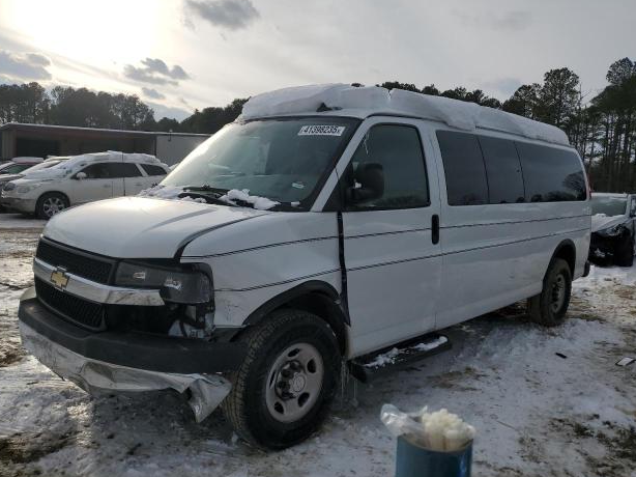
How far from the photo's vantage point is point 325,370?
3.59m

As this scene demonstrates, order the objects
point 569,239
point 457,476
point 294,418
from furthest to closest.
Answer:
point 569,239, point 294,418, point 457,476

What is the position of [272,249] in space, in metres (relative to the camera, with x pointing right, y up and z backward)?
(-0.26, -0.06, -3.26)

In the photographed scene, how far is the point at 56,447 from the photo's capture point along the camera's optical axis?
131 inches

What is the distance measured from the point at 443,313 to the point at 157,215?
8.14 feet

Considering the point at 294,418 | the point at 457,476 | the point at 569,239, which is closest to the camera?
the point at 457,476

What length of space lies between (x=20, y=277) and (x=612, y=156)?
57.6m

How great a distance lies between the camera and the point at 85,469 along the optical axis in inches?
123

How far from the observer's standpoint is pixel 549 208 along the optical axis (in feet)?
20.4

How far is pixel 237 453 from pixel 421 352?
1.60 meters

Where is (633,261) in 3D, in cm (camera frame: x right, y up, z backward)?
(669, -49, -1194)

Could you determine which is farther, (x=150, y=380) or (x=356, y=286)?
(x=356, y=286)

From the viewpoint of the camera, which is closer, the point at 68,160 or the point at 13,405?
the point at 13,405

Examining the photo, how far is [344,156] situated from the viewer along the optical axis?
3.77 m

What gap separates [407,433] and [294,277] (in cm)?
129

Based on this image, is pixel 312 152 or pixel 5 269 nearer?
pixel 312 152

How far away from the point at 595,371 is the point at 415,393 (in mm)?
1940

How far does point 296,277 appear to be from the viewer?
3347mm

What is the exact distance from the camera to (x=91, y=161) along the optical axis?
15.2 meters

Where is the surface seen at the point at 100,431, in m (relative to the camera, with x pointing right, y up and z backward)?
(-1.37, -1.22, -3.53)

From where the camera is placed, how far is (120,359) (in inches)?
115

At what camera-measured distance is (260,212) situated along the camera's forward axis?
3.44 metres

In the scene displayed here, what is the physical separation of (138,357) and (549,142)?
5.41 m
